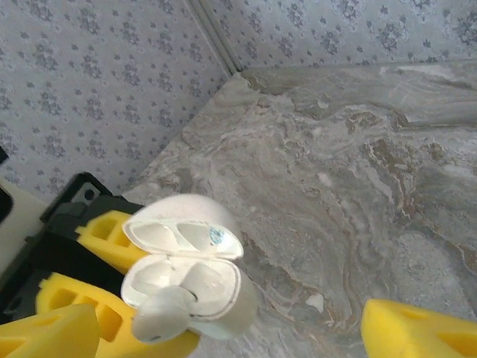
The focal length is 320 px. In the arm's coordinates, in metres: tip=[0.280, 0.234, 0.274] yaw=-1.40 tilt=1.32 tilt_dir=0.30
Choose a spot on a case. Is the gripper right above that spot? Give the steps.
Case: at (209, 290)
Where the gripper would land: (230, 317)
Offset right in the picture ≈ -0.004 m
Offset up in the picture ≈ 0.008 m
Picture right, in the arm's axes = (cos(yaw), sin(yaw)) = (cos(-1.40), sin(-1.40)) = (0.170, -0.985)
Picture up, in the arm's axes = (-sin(yaw), cos(yaw)) = (0.985, 0.170)
Move = offset right · picture right + offset up · picture up = -0.004 · (0.170, -0.985) + 0.008 · (0.985, 0.170) = (0.007, 0.005) m
Target = tip + move = (0.280, 0.234) + (0.007, 0.005) = (0.287, 0.239) m
Distance to move = √(0.007² + 0.005²) = 0.009 m
Lined up (within 0.02 m)? 0.009 < 0.02, so yes
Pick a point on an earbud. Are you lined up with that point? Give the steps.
Earbud: at (160, 319)
Where the gripper would land: (230, 317)
Offset right in the picture ≈ -0.015 m
Offset up in the picture ≈ -0.001 m
Picture right, in the arm's axes = (cos(yaw), sin(yaw)) = (cos(-1.40), sin(-1.40)) = (0.170, -0.985)
Picture up, in the arm's axes = (-sin(yaw), cos(yaw)) = (0.985, 0.170)
Move = offset right · picture right + offset up · picture up = -0.015 · (0.170, -0.985) + (-0.001) · (0.985, 0.170) = (-0.004, 0.015) m
Target = tip + move = (0.280, 0.234) + (-0.004, 0.015) = (0.276, 0.249) m
Distance to move = √((-0.004)² + 0.015²) = 0.016 m
Lined up (within 0.02 m)? 0.016 < 0.02, so yes
